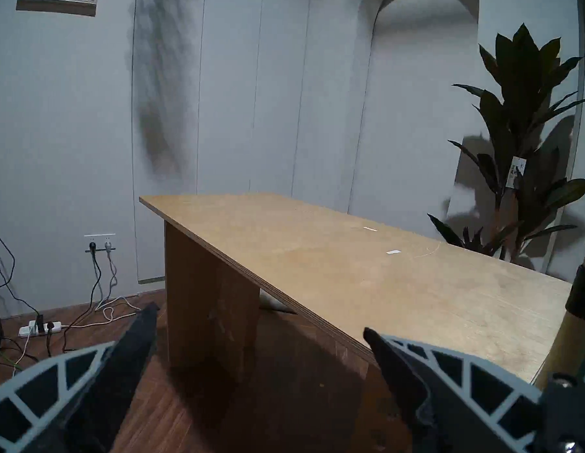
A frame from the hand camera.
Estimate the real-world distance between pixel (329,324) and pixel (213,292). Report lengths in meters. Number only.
1.06
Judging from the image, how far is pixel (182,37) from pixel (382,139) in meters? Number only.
1.40
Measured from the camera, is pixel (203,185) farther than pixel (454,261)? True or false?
true
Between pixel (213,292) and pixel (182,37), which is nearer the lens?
pixel (213,292)
